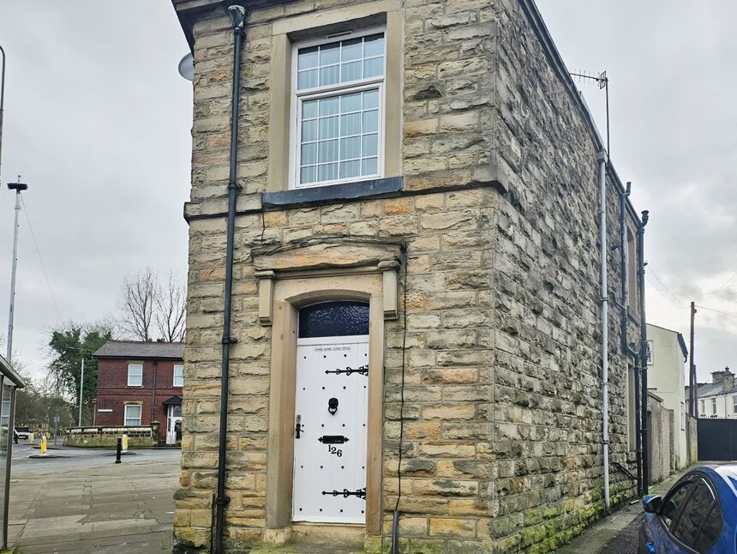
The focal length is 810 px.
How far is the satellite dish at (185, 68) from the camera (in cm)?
1078.9
